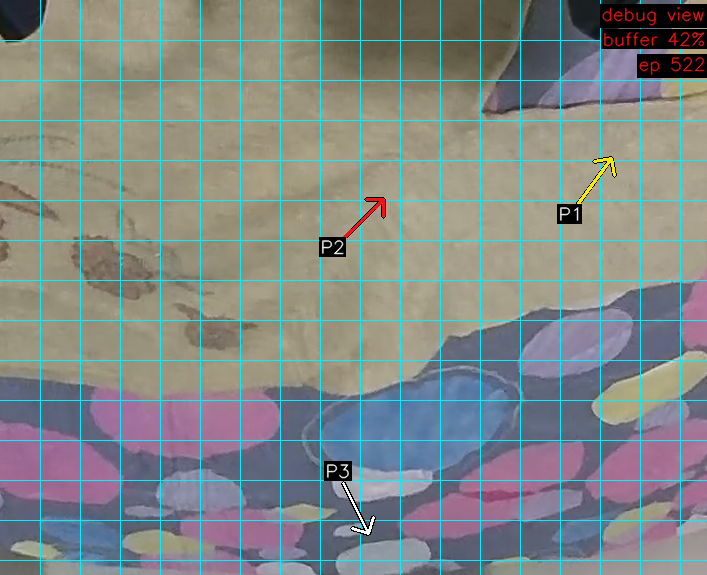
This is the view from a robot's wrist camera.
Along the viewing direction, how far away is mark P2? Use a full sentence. Seen from the camera, mark P2 lies at a depth of 0.273 metres.
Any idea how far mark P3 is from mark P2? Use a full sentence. The real-world distance between mark P3 and mark P2 is approximately 0.456 metres.
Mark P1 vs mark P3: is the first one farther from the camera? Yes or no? no
